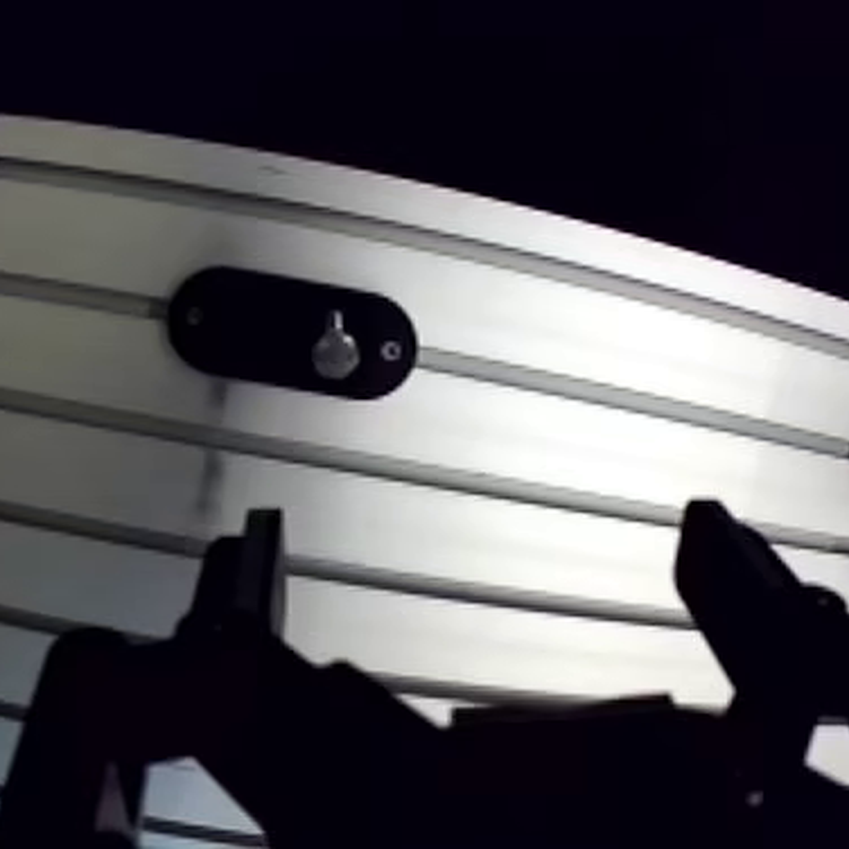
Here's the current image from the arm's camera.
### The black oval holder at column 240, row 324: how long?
10.5 cm

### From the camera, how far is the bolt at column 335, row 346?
31.4 cm

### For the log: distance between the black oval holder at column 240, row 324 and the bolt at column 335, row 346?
5.7 cm

